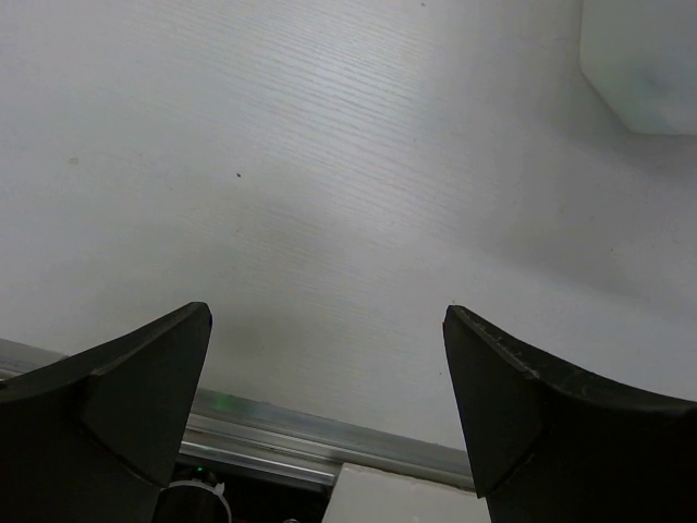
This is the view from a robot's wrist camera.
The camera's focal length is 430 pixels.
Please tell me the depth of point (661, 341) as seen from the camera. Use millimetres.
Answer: 339 mm from the camera.
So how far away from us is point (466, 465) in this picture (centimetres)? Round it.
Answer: Point (466, 465) sits about 34 cm away.
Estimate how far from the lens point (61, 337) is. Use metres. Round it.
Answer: Approximately 0.28 m.
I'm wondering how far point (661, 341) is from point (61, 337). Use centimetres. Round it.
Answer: About 45 cm, straight-line.
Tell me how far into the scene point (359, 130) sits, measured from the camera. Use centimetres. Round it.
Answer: Looks like 28 cm.
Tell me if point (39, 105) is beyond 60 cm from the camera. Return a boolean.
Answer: False
